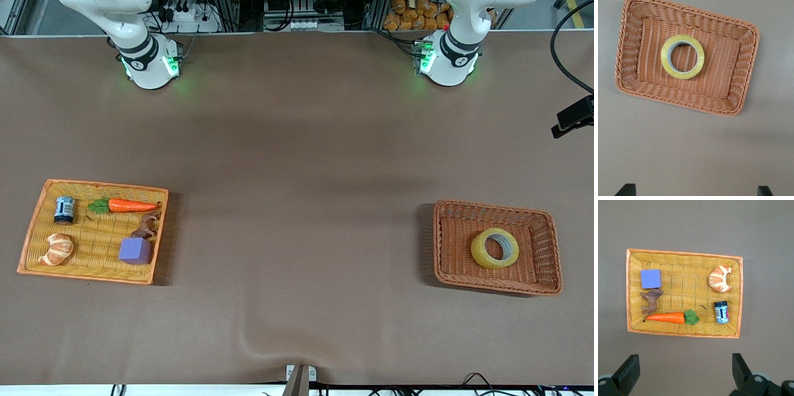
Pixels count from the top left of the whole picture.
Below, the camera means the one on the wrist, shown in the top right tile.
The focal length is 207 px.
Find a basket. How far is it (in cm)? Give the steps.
Location: (688, 100)
Edge pixels: (619, 40), (752, 70)
Apparent span = sqrt((752 - 619)**2 + (70 - 40)**2) = 136 px
True span ~ 34.7 cm
Depth = focal length * true span / apparent span = 207 * 34.7 / 136 = 52.8 cm
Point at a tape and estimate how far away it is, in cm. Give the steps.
Location: (666, 56)
Edge pixels: (682, 34), (682, 79)
Apparent span = 79 - 34 = 45 px
True span ~ 11.5 cm
Depth = focal length * true span / apparent span = 207 * 11.5 / 45 = 52.9 cm
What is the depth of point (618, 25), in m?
0.56
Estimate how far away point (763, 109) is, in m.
0.63
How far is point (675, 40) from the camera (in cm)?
53.6
